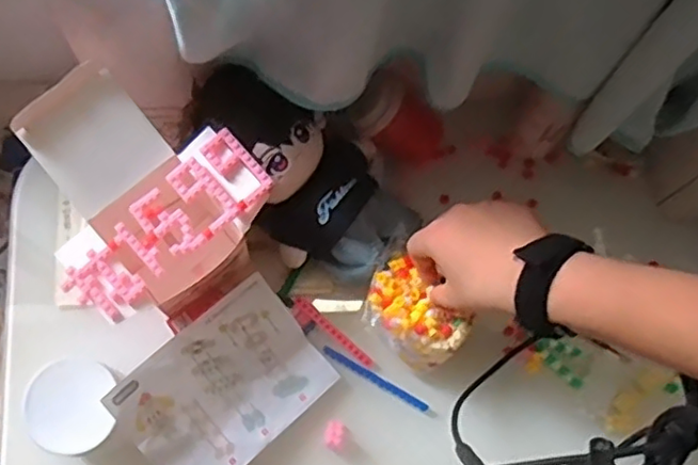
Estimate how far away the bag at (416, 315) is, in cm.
54.1
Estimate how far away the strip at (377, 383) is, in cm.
57.5
